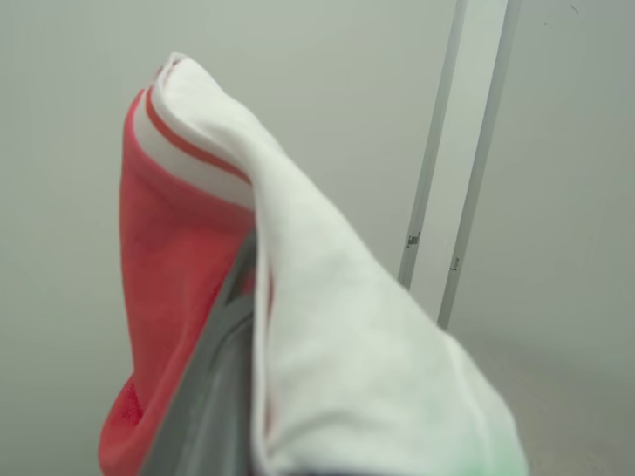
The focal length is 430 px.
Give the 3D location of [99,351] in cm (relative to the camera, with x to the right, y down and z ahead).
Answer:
(-34.3, 18.0, 65.1)

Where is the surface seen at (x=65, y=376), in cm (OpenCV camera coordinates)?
(-38.4, 21.2, 62.5)

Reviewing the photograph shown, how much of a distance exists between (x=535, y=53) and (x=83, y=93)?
2.701 ft

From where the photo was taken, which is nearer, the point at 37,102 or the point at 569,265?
the point at 37,102

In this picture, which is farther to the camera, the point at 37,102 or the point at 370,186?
the point at 370,186

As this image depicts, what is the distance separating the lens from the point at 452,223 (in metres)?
1.038

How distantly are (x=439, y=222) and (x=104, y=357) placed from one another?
78.9cm

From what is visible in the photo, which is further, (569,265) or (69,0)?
(569,265)

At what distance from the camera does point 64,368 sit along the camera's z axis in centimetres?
62.1

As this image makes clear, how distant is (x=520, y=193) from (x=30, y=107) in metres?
0.883

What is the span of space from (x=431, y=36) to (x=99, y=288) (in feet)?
2.786

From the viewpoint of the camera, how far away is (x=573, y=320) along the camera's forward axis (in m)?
0.865

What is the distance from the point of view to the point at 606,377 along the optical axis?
0.833 meters

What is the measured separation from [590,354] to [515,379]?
0.201m

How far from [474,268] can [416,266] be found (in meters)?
0.168

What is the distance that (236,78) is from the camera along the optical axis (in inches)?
25.64

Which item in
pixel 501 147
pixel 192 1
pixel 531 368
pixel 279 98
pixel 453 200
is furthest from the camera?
pixel 453 200

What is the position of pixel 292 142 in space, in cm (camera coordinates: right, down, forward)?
(-4.7, -17.5, 77.0)

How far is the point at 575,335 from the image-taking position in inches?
34.11

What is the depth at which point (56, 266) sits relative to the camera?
560mm

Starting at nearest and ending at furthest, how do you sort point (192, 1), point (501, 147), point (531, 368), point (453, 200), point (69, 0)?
1. point (69, 0)
2. point (192, 1)
3. point (531, 368)
4. point (501, 147)
5. point (453, 200)

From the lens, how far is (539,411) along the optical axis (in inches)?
26.78

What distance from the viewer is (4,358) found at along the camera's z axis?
0.553m
